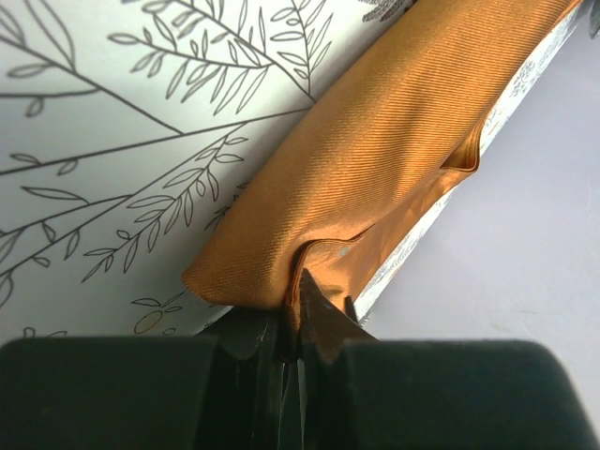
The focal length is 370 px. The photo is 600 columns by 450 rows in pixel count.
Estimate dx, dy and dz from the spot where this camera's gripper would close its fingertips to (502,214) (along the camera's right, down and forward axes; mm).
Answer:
(320, -40, 406)

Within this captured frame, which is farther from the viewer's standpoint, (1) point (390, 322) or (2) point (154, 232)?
(1) point (390, 322)

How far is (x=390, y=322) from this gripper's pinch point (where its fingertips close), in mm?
628

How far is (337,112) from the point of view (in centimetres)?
9.4

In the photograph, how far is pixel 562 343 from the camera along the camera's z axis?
0.558 m

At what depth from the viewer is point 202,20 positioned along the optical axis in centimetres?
5.6

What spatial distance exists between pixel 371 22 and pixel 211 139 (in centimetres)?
5.3

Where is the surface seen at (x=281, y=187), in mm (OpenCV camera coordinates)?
(-3, -10, 92)

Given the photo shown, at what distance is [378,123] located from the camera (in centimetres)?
9.9

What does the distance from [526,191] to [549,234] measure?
0.234 ft

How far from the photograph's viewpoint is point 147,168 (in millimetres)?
66

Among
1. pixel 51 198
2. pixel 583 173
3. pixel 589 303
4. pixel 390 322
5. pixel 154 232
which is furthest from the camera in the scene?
pixel 390 322

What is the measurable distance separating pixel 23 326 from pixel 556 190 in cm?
61.5

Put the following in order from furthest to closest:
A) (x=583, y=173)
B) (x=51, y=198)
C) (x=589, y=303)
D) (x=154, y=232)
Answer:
(x=589, y=303) > (x=583, y=173) > (x=154, y=232) > (x=51, y=198)

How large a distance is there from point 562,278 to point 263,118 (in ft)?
2.017

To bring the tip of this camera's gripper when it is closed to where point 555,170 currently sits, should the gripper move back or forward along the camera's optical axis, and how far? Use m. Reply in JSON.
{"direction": "forward", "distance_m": 0.356}

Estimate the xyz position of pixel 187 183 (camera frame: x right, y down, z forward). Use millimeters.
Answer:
(-22, -9, 76)

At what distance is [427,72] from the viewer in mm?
104

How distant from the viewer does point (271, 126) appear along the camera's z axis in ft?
0.284

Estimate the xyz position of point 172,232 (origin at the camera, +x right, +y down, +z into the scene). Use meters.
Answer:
(-0.027, 0.001, 0.083)

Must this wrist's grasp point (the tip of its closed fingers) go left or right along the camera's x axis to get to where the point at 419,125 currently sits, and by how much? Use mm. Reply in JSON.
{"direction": "right", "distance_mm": 40}

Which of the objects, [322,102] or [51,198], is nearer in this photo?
[51,198]

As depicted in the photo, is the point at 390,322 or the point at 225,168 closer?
the point at 225,168

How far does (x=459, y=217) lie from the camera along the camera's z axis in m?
0.589

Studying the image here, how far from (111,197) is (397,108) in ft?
0.253

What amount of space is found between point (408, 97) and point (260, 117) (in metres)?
0.047

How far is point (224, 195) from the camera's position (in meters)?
0.090
